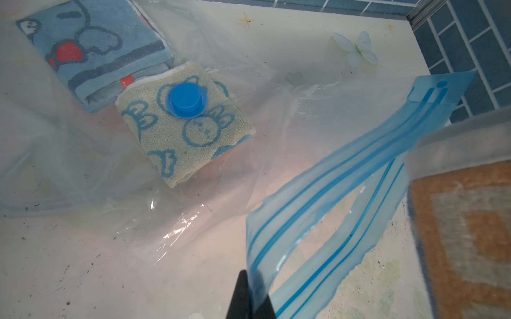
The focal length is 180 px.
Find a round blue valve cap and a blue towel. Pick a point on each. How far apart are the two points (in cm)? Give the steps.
Round blue valve cap: pixel (187, 97), depth ~ 22.2 cm
Blue towel: pixel (102, 47), depth ~ 23.0 cm
Offset across the image ~ 12.9 cm
Depth offset = 23.0 - 22.2 = 0.8 cm
Distance = sqrt(offset across the image**2 + depth offset**2) = sqrt(12.9**2 + 0.8**2) = 12.9 cm
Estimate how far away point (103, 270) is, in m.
0.20
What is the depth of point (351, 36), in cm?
39.8
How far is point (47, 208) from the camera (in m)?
0.20
